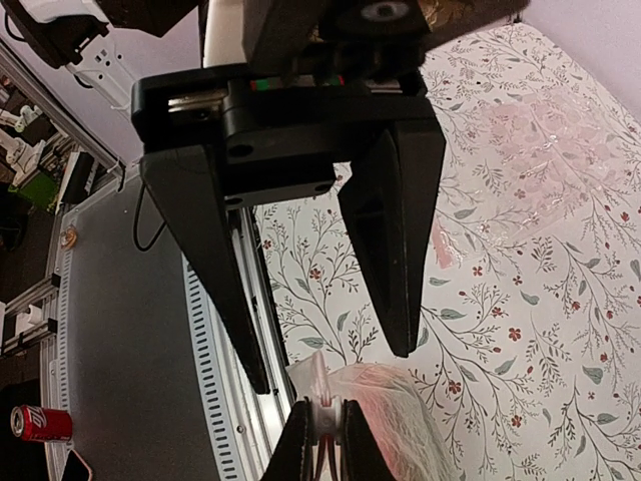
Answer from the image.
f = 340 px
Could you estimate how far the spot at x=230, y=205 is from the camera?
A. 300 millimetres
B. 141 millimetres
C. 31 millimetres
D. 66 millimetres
B.
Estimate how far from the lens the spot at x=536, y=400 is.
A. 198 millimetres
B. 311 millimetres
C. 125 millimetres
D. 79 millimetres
B.
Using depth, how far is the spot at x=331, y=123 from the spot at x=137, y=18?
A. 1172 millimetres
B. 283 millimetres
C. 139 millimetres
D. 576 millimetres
C.
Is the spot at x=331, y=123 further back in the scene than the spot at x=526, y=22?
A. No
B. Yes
A.
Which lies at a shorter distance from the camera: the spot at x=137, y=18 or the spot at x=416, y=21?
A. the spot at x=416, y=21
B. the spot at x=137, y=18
A.
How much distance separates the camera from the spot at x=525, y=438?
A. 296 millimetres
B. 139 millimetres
A.
